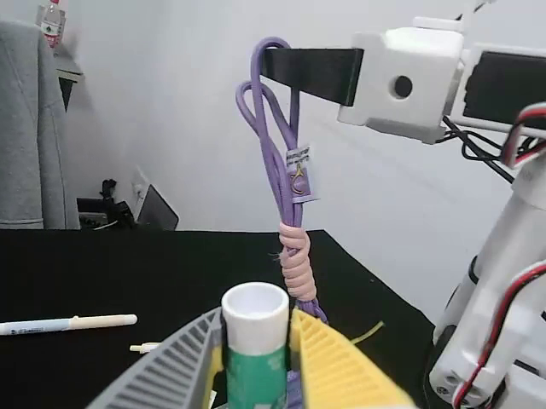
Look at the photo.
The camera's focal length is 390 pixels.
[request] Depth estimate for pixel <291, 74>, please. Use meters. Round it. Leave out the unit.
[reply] 0.23
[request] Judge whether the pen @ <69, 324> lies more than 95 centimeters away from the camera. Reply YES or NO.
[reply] NO.
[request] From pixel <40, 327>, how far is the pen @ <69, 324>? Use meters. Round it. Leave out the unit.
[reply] 0.03
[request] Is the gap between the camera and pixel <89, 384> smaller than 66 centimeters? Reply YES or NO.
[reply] YES.
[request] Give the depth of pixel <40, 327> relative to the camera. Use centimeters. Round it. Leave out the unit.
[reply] 41
